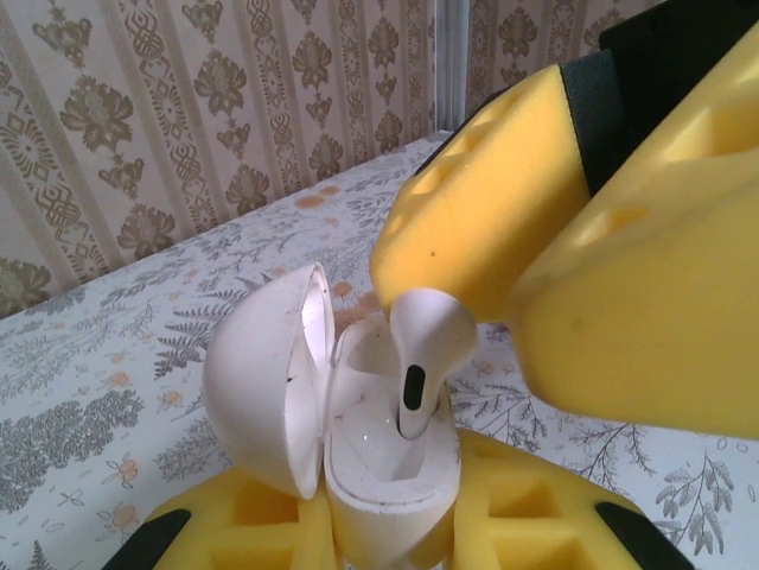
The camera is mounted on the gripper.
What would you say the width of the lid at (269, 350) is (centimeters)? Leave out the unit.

2.0

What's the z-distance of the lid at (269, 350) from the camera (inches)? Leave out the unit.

2.5

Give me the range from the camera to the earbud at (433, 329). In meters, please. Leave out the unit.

0.073

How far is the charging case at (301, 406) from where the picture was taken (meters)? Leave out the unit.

0.065

